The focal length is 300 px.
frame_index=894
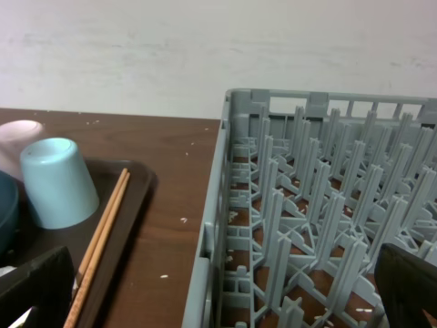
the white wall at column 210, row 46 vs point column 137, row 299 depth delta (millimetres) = 277
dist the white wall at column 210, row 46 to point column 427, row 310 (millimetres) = 544
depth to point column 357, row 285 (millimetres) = 261
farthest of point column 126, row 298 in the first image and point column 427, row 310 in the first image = point column 126, row 298 in the first image
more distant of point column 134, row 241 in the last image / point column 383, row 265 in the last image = point column 134, row 241 in the last image
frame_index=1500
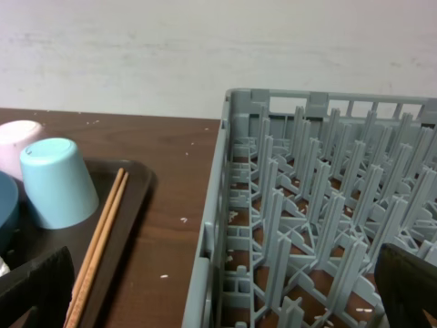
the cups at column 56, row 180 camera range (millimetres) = 310
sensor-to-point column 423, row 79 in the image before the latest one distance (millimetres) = 529
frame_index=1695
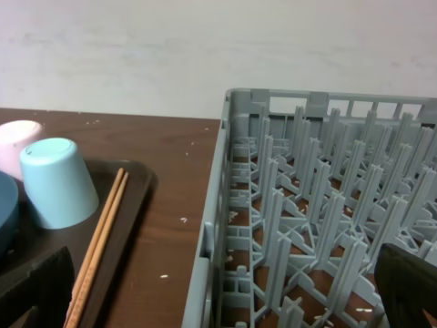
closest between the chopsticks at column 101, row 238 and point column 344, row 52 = chopsticks at column 101, row 238
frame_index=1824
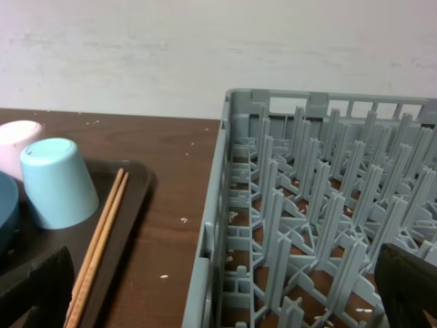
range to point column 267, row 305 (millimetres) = 243
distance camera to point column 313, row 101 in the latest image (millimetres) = 471
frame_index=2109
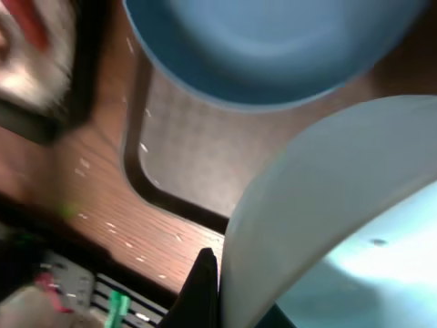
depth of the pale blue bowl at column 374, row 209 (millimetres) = 54
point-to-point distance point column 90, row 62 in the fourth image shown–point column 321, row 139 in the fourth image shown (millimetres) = 452
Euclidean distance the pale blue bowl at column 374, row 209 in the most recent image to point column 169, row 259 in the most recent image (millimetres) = 301
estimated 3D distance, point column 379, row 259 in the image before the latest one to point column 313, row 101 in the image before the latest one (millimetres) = 421
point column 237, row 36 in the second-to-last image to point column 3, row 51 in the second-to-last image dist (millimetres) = 454
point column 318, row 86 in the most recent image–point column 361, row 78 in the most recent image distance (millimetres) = 42
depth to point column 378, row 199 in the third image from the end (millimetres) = 378
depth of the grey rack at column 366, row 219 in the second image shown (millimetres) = 330
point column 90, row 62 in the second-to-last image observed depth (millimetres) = 573
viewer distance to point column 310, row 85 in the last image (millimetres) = 213
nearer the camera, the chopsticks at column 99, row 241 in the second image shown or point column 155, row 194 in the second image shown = chopsticks at column 99, row 241 in the second image shown
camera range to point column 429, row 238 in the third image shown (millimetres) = 318
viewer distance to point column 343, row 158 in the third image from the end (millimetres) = 440
